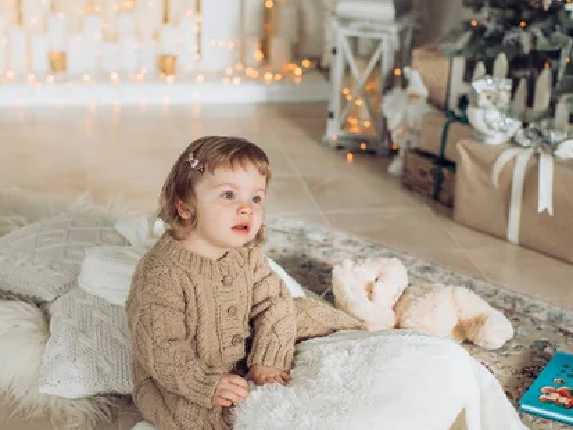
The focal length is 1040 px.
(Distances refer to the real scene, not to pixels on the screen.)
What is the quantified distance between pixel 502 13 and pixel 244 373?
1817 millimetres

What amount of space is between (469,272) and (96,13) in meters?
2.56

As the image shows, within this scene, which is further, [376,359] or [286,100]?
[286,100]

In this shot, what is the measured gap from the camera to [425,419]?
1710mm

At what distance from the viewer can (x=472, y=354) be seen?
234cm

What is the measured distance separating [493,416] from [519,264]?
3.56 feet

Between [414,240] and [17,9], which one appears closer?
[414,240]

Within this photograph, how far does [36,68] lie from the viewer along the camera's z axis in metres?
4.66

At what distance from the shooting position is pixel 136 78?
463cm

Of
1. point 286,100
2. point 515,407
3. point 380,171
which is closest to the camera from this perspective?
point 515,407

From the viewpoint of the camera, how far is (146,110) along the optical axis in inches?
172

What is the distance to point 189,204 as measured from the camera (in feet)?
5.87

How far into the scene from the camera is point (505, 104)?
3007 mm

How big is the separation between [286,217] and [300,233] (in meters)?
0.16

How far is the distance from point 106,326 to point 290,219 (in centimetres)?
108

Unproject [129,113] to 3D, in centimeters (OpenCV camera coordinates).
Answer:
(-65, -42, 433)

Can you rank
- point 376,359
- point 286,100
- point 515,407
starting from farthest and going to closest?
point 286,100 > point 515,407 > point 376,359

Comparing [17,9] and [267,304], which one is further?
[17,9]

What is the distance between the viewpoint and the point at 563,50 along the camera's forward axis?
3077 mm

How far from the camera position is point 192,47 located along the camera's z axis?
15.7ft

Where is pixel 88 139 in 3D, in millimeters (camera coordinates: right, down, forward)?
(-746, -284, 3938)

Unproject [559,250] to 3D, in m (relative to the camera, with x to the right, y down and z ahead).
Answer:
(0.76, 0.10, 2.90)

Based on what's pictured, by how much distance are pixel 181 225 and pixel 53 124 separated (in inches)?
97.3
